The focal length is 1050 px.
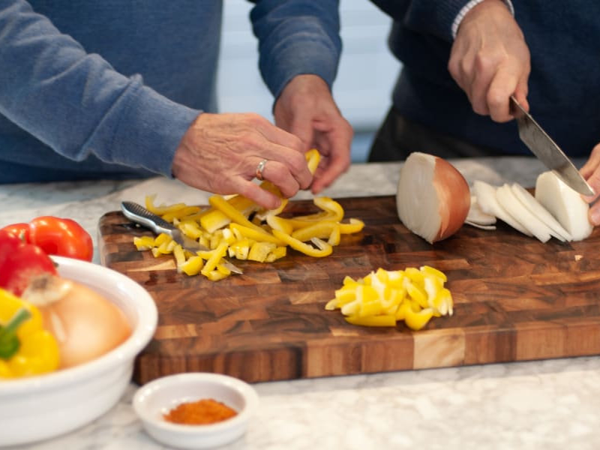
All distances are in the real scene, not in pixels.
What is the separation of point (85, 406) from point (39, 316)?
0.31 feet

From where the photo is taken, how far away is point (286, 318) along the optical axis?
1105 mm

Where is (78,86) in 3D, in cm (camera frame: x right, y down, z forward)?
(-27, -17, 131)

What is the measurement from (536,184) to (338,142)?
0.96 ft

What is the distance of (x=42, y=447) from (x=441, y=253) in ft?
1.87

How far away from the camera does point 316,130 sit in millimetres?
1575

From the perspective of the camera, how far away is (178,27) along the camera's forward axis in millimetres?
1596

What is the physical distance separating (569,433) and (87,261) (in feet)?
1.91

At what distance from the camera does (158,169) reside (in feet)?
4.37

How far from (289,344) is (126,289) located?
6.6 inches

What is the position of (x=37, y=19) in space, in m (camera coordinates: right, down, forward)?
(-0.33, -0.26, 1.35)

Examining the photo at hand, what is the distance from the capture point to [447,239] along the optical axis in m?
1.35

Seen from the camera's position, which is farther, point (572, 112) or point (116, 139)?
point (572, 112)

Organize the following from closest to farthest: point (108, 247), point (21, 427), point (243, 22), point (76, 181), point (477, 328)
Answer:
point (21, 427) < point (477, 328) < point (108, 247) < point (76, 181) < point (243, 22)

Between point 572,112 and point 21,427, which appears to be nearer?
point 21,427

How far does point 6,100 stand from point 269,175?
0.35 m

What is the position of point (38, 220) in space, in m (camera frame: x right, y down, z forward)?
(-0.30, -0.01, 1.23)

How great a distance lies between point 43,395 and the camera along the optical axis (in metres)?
0.89

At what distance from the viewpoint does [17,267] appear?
0.96 metres

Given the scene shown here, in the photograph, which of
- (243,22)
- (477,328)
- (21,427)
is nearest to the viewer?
(21,427)

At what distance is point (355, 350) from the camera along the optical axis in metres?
1.05

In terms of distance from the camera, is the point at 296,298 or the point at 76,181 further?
the point at 76,181

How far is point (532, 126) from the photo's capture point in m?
1.41
